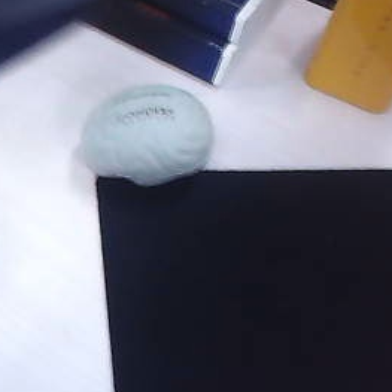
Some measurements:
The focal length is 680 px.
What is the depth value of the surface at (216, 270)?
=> ~36.9 centimeters
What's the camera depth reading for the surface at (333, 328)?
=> ~36.3 centimeters
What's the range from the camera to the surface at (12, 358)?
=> ~31.8 centimeters
